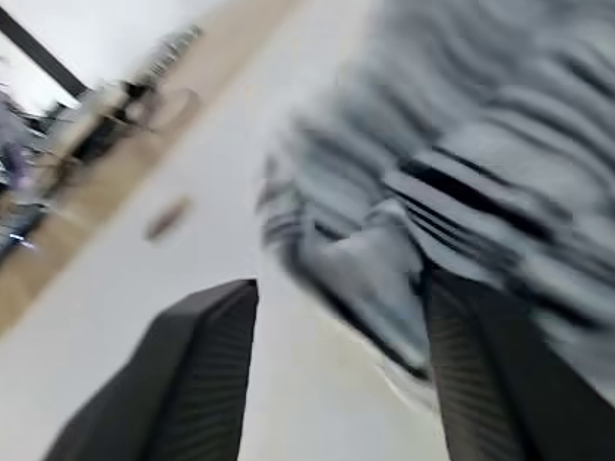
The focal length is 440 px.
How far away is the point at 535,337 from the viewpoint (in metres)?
0.07

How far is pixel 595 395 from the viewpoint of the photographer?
0.187 feet

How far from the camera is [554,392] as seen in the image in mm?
57

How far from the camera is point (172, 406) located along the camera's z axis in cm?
5.9

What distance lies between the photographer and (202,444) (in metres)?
0.07

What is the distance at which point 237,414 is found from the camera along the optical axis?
8.2cm
